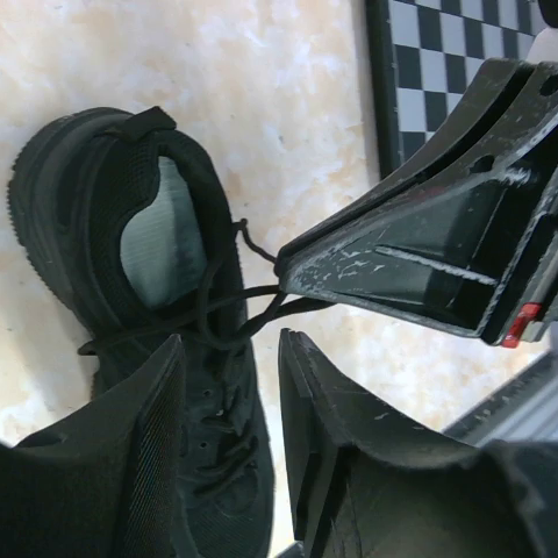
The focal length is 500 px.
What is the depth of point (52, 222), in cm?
23.3
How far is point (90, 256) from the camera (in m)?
0.208
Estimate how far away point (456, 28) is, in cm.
46.4
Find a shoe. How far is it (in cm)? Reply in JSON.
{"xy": [108, 226], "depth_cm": 20.2}
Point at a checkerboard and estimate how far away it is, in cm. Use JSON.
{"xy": [434, 37], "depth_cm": 44.6}
